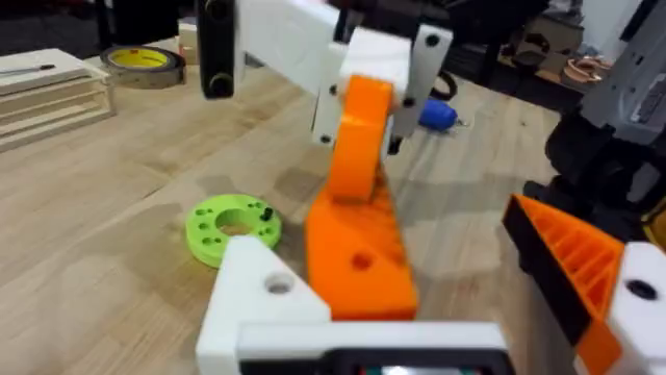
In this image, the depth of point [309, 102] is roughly 640 millimeters.
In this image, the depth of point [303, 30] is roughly 241 millimeters.
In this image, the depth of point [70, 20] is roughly 2856 millimeters.
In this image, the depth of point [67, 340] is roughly 265 millimeters.
